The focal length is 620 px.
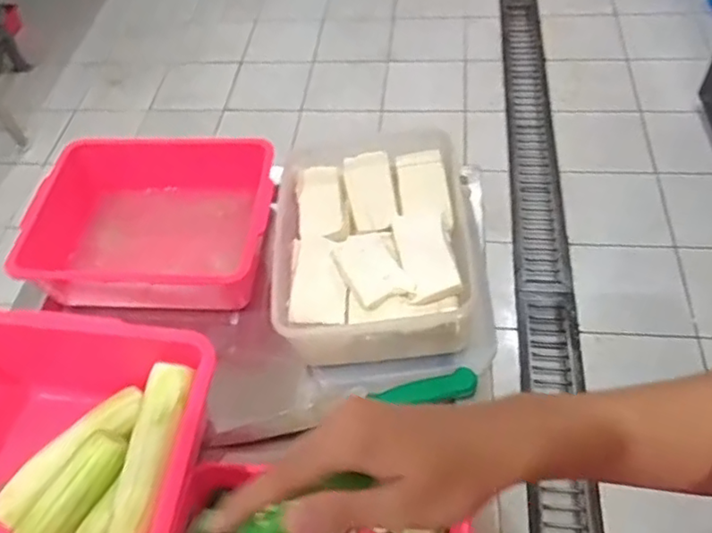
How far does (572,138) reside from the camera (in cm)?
201.5

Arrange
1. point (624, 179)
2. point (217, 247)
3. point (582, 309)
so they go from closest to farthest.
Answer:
point (217, 247) → point (582, 309) → point (624, 179)

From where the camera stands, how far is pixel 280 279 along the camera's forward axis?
72.0 centimetres

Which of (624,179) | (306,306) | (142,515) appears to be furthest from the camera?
(624,179)

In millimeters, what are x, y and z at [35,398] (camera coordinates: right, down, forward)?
(-364, 150, 705)

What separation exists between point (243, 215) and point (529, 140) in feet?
5.065

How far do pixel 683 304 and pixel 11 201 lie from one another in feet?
7.607

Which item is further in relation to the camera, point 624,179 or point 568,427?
point 624,179

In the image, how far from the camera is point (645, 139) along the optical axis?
6.755ft

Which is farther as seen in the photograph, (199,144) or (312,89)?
(312,89)

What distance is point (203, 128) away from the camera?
230.6cm

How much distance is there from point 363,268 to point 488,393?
0.640 ft

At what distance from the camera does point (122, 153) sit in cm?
83.8

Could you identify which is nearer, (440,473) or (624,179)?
(440,473)

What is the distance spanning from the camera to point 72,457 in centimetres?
61.2

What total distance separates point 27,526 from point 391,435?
44.2 centimetres

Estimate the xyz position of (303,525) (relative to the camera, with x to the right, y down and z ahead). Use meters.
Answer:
(-0.027, 0.132, 0.316)

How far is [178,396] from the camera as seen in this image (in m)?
0.597

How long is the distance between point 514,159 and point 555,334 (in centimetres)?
68.8

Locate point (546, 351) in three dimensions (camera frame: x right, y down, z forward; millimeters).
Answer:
(504, 224, 1649)

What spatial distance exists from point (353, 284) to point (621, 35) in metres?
2.301

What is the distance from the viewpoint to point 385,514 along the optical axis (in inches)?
12.59

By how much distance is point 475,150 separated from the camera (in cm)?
211.8
